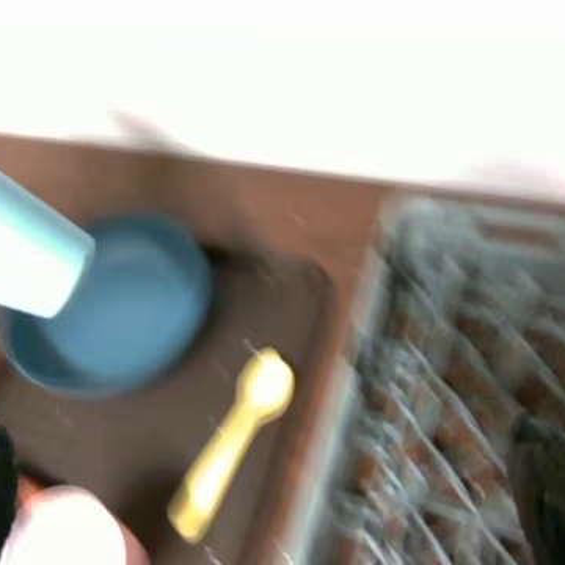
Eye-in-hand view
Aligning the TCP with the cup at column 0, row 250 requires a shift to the left.
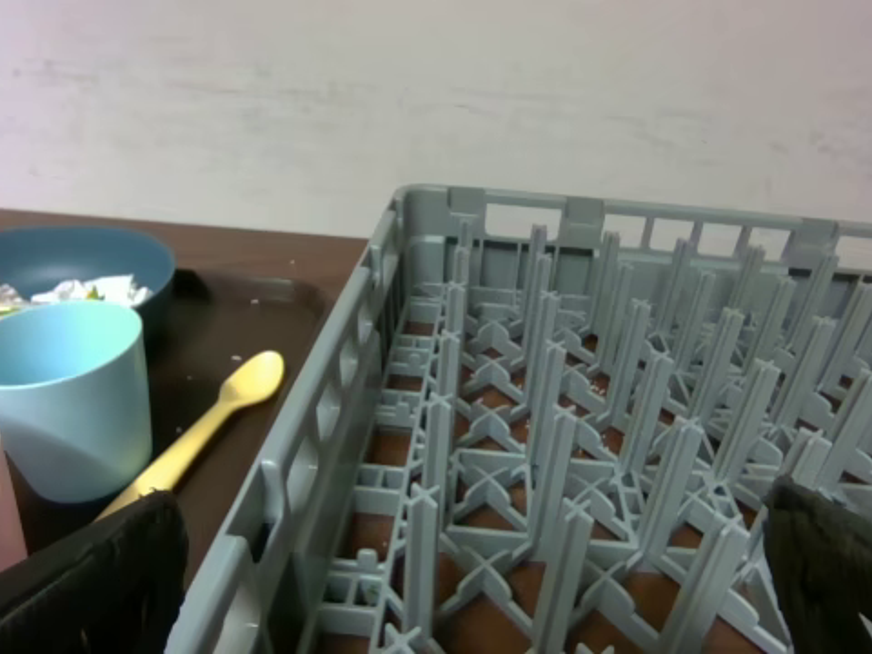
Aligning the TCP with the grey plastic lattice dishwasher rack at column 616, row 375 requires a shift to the right.
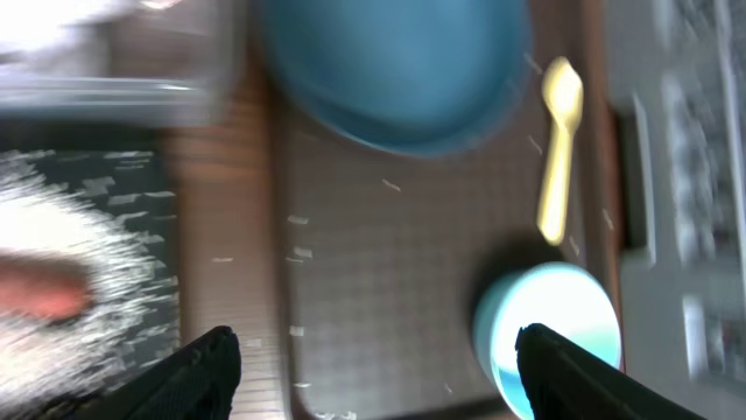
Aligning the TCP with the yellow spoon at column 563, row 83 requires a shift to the right.
